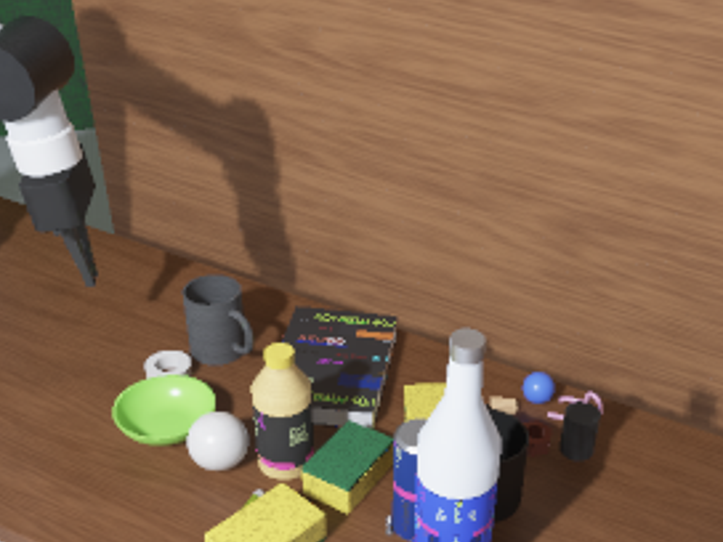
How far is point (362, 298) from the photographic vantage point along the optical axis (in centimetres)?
181.3

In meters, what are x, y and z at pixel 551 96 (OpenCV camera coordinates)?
(0.278, -0.253, 1.430)

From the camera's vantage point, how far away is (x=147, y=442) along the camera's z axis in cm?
111.3

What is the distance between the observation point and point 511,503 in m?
1.027

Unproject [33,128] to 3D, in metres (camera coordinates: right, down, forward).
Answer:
(-0.353, -0.152, 1.116)

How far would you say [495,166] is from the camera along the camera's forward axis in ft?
5.030

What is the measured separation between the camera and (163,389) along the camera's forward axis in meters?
1.202

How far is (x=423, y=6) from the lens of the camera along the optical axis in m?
1.473

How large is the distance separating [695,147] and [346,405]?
0.618m

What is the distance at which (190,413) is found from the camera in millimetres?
1186

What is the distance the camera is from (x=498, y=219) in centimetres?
157.6

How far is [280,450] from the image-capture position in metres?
1.069

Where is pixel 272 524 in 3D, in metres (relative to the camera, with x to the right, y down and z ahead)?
(-0.090, 0.257, 0.981)
